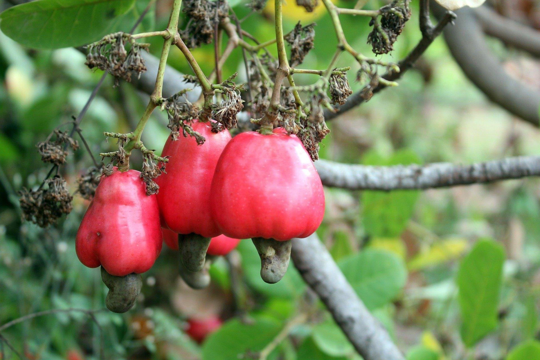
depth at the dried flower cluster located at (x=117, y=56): 47 cm.
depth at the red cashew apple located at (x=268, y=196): 46 cm.
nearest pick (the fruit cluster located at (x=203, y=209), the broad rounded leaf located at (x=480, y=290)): The fruit cluster.
